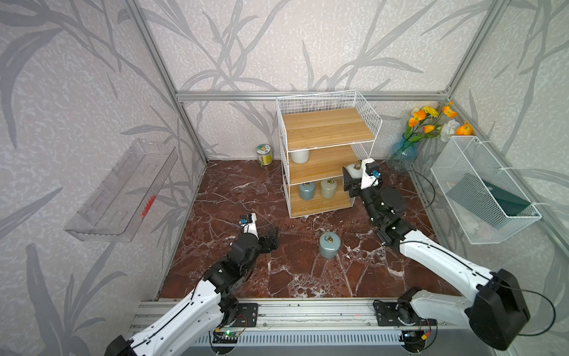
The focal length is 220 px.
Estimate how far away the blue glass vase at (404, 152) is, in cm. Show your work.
Opposite edges: (394, 171), (413, 133)
Real span ≈ 21.7 cm
Apparent span = √((413 - 394)² + (171 - 133)²) = 42 px
Depth = focal length · real span / apparent span = 220 · 21.7 / 42 = 113.7 cm
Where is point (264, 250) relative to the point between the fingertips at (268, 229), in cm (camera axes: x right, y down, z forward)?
-0.1, 4.6, -9.3
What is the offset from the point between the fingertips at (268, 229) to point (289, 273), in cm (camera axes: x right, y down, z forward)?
7.6, 17.7, 3.3
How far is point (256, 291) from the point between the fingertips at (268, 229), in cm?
22.9
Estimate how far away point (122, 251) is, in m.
0.709
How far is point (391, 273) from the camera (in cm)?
84.6
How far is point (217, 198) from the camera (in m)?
1.076
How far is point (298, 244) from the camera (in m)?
0.921
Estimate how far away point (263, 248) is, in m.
0.720
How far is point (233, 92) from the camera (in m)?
0.965
